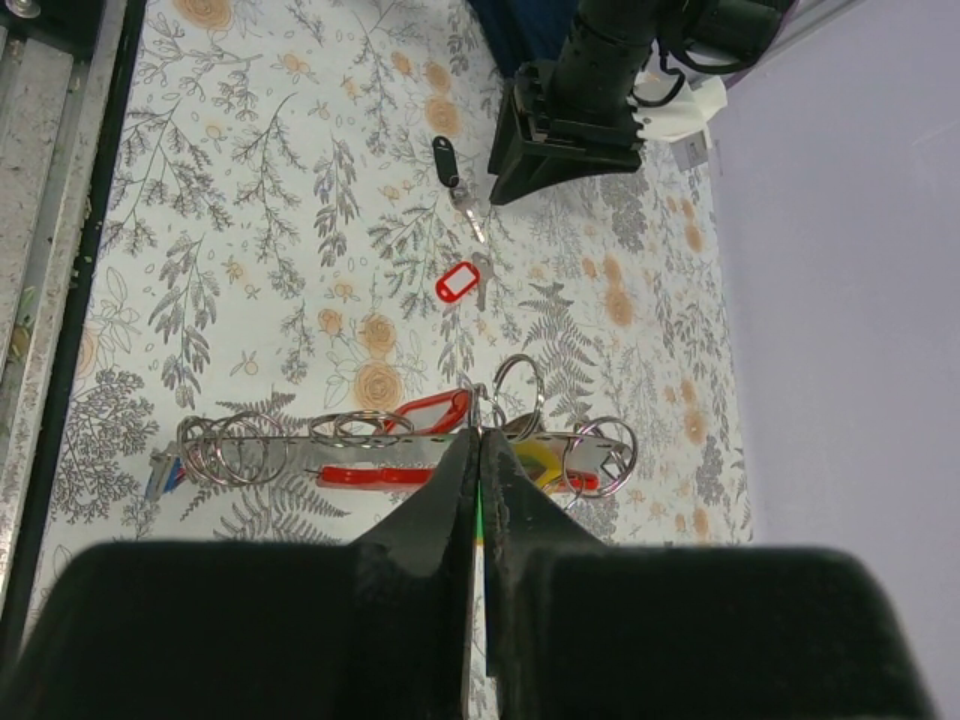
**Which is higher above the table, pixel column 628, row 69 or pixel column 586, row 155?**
Pixel column 628, row 69 is higher.

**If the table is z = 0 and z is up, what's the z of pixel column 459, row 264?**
It's 0.0 centimetres up.

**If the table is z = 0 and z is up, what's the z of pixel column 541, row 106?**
Its height is 12.1 centimetres.

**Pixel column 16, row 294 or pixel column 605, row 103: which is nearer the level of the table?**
It's pixel column 16, row 294.

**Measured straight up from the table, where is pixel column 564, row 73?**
Its height is 14.2 centimetres.

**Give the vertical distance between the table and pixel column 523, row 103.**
Its height is 11.1 centimetres.

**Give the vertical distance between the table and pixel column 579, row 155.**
Its height is 12.2 centimetres.

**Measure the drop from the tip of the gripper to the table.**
I'd estimate 25.2 centimetres.

